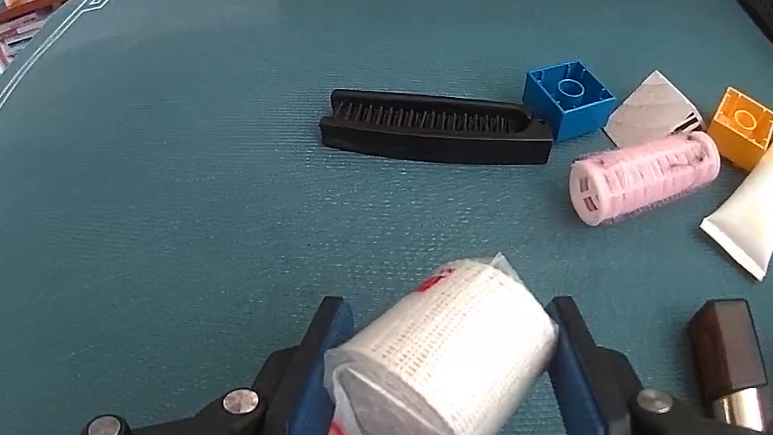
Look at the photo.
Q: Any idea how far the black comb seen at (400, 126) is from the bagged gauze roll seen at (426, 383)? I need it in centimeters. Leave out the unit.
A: 14.1
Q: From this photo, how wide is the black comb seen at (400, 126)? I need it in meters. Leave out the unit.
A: 0.030
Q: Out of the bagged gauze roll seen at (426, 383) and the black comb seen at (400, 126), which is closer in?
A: bagged gauze roll
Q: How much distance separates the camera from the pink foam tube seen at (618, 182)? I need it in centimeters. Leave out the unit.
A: 17.8
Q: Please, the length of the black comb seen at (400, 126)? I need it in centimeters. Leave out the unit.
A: 10.2
